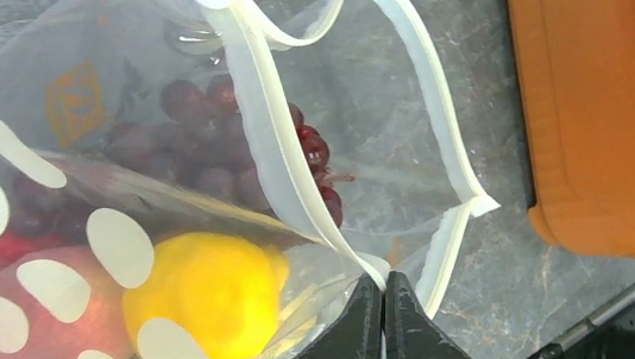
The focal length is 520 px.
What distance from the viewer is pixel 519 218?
506mm

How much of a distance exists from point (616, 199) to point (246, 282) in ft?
1.12

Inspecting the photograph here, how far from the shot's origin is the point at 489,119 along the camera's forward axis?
19.80 inches

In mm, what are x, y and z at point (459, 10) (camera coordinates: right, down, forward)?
(140, -166, 502)

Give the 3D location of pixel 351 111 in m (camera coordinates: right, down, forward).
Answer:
(0.029, -0.056, 0.430)

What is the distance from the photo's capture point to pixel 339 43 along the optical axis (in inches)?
17.00

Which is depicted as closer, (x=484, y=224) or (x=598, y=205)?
(x=598, y=205)

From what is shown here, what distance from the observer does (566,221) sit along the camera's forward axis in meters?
0.48

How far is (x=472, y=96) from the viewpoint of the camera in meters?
0.50

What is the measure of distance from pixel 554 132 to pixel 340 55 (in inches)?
8.69

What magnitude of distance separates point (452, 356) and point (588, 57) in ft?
1.41

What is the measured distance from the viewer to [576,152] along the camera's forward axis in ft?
1.49

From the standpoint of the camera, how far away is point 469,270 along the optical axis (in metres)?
0.47

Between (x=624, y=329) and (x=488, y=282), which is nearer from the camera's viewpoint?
(x=488, y=282)

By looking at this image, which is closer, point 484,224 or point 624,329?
point 484,224

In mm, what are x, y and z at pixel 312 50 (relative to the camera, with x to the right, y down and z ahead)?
(-3, -102, 421)

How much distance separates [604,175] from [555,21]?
151 mm

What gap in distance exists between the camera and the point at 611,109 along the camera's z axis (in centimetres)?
41.1

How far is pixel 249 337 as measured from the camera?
0.780ft

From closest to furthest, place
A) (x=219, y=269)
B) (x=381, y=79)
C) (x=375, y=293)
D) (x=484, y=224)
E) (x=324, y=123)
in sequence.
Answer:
(x=375, y=293) → (x=219, y=269) → (x=324, y=123) → (x=381, y=79) → (x=484, y=224)

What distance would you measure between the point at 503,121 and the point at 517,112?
26 mm

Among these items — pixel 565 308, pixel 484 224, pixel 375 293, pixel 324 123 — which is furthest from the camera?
pixel 565 308

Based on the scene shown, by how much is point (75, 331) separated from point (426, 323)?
0.22 meters
